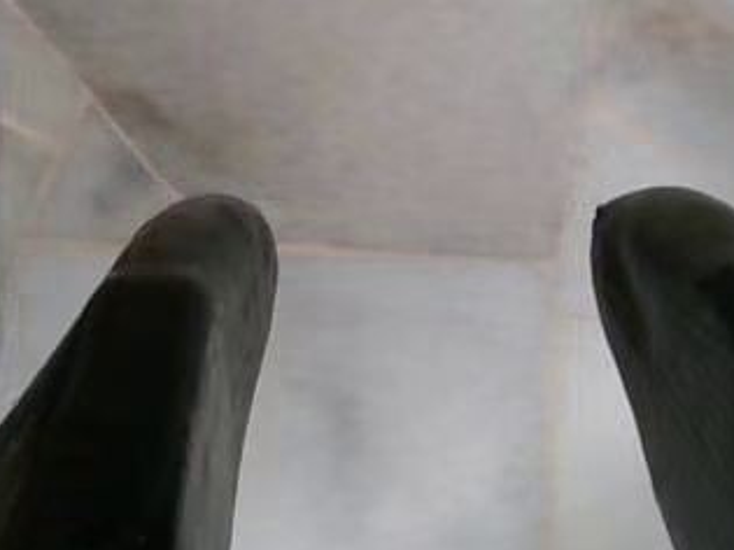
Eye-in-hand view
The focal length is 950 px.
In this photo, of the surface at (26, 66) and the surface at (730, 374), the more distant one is the surface at (26, 66).
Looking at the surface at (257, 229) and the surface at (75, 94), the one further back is the surface at (75, 94).
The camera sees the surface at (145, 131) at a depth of 0.487 m.
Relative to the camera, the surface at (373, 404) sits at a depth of 0.536 m.
